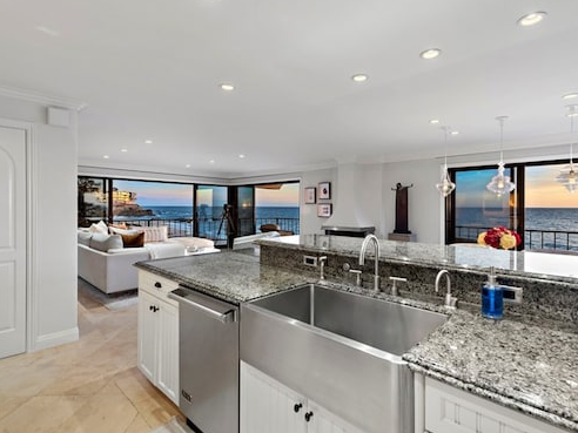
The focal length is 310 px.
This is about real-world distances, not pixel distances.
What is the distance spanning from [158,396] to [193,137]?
3485mm

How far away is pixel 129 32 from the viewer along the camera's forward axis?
1.88 m

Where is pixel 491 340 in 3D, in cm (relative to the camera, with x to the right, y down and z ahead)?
(70, 43, 104)

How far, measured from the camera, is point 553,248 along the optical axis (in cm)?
496

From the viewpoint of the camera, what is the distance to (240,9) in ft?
5.39

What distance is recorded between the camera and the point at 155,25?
180 cm

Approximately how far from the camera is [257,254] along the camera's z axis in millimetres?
2833

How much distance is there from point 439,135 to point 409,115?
3.97ft

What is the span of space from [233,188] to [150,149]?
4294 mm

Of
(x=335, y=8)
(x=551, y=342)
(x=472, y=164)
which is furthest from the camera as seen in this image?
(x=472, y=164)

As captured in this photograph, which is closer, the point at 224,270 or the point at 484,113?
the point at 224,270

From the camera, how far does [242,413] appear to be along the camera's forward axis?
1.50 metres

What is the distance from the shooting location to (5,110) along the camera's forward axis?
283cm

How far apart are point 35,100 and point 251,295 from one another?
286 centimetres

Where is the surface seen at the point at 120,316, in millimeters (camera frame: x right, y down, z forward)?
(-1969, 1177, 3824)

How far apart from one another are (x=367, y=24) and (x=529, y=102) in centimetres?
223

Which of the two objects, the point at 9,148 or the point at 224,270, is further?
the point at 9,148

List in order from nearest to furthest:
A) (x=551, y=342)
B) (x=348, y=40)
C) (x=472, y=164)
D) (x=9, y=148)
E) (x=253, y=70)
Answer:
(x=551, y=342) → (x=348, y=40) → (x=253, y=70) → (x=9, y=148) → (x=472, y=164)

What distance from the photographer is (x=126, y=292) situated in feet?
15.9

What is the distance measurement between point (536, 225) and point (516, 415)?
5.52 meters

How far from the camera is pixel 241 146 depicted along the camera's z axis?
5266 mm

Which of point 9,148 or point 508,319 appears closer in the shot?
point 508,319

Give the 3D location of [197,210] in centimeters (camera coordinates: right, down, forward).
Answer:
(-262, -17, 934)
